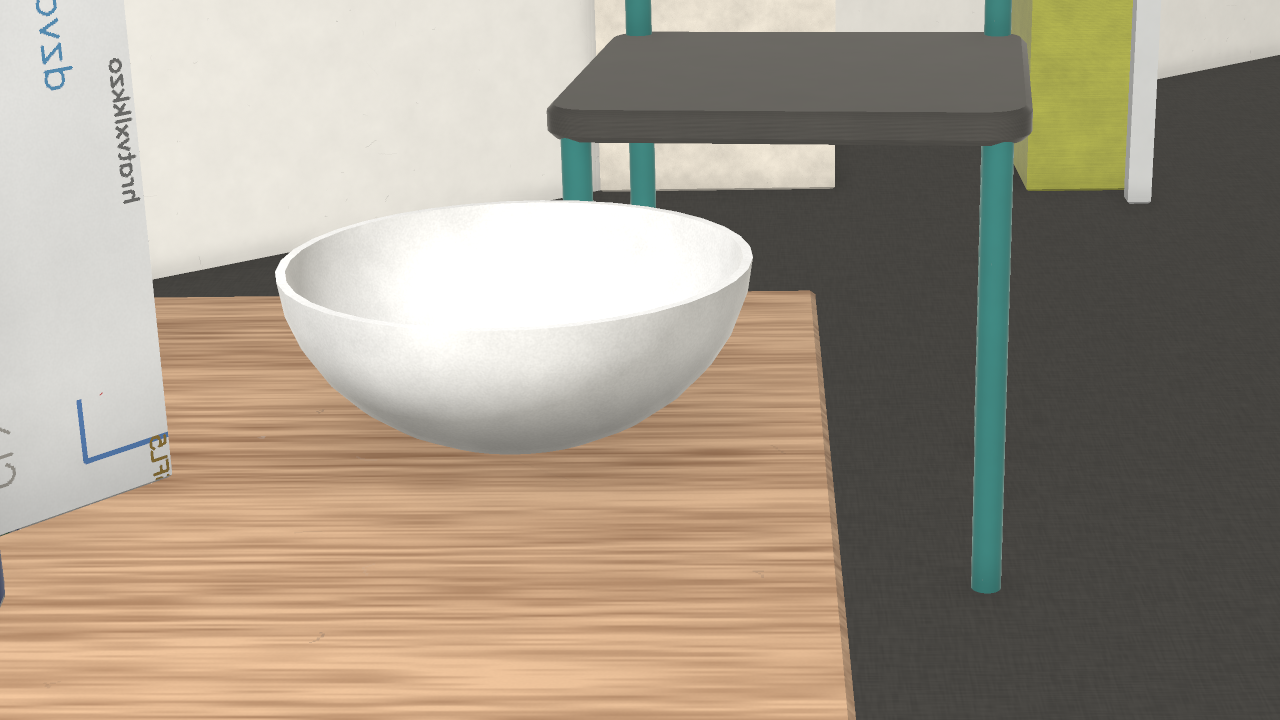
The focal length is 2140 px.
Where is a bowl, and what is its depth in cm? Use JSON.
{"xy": [516, 287], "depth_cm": 73.0}
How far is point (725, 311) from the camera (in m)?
0.633
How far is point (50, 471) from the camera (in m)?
0.606
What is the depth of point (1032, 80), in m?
3.408
